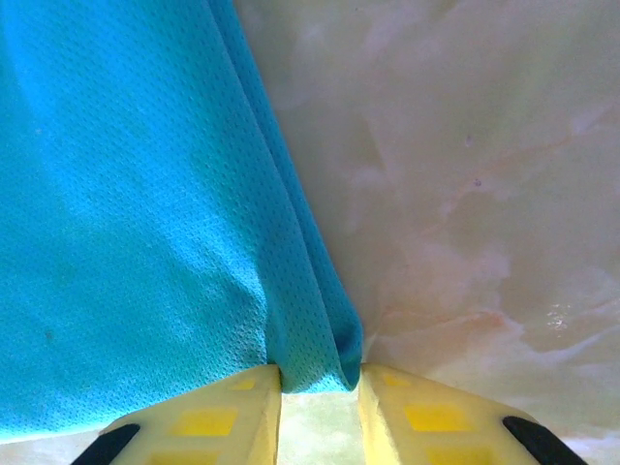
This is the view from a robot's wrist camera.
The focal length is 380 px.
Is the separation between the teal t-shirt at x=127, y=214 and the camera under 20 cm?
Yes.

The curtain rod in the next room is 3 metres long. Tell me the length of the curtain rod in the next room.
The curtain rod is 3 metres long.

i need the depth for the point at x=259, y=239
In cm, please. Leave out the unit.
8.2

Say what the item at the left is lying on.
On a marbled, stone-look surface.

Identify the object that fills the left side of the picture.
It is a folded piece of bright blue fabric with a fine mesh texture.

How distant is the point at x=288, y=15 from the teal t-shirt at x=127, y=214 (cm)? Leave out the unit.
5.9

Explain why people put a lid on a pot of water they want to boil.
A lid traps heat and steam, so the water boils sooner.

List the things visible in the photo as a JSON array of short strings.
["blue mesh fabric", "marbled surface", "yellow gripper fingers"]

